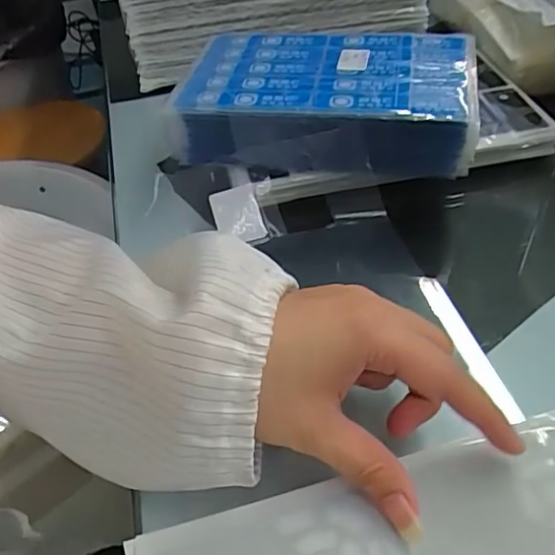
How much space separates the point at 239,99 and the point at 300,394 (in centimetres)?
21.4

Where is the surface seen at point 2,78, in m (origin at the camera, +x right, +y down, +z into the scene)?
(-0.537, -0.389, 1.086)

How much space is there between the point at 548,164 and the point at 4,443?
508mm

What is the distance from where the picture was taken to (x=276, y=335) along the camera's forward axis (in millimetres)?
223

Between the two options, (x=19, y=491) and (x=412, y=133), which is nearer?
(x=412, y=133)

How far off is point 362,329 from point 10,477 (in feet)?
1.388

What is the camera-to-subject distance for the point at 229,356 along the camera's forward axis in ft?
0.698

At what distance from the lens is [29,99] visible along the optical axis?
1123 millimetres

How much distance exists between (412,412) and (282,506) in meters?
0.073

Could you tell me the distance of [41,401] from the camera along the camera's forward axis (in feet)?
0.825

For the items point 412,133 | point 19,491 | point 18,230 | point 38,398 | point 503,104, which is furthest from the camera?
point 19,491

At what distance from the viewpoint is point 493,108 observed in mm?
414

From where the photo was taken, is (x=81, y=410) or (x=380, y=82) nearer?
(x=81, y=410)

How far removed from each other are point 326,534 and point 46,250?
0.190 metres

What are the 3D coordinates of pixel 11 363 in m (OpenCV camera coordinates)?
(-0.115, 0.037, 0.239)

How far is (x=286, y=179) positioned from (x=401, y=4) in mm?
233

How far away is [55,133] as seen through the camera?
1127 millimetres

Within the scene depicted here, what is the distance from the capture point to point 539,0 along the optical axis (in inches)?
18.44

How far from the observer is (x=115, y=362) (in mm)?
234

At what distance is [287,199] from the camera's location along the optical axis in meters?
0.392

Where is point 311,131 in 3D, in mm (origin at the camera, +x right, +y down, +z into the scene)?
(21, -93, 352)

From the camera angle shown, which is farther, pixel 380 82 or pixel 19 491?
pixel 19 491

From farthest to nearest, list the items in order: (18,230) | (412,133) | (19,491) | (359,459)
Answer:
(19,491) → (412,133) → (18,230) → (359,459)
